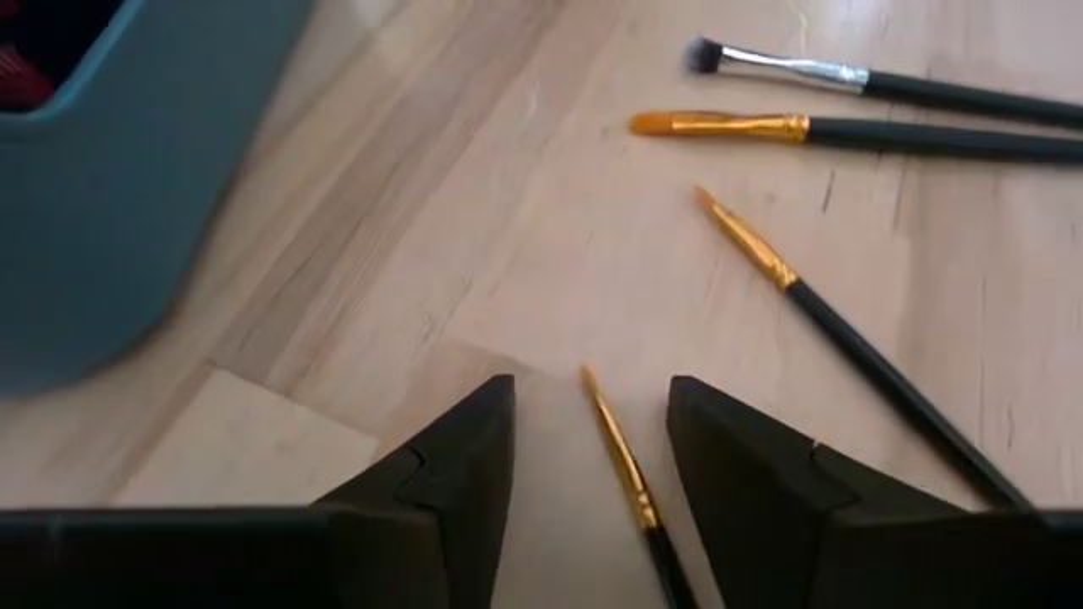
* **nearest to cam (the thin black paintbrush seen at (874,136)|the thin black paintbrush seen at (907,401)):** the thin black paintbrush seen at (907,401)
